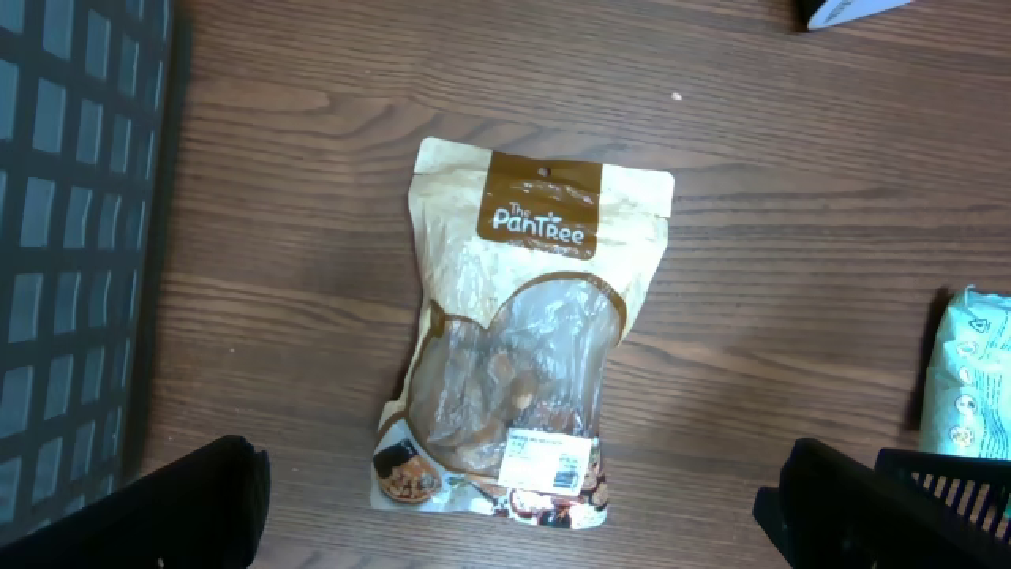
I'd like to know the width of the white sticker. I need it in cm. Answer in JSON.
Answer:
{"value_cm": 5.1}
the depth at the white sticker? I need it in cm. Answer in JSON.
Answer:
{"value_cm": 29.6}
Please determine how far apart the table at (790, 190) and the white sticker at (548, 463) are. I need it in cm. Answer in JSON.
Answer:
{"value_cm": 23.7}
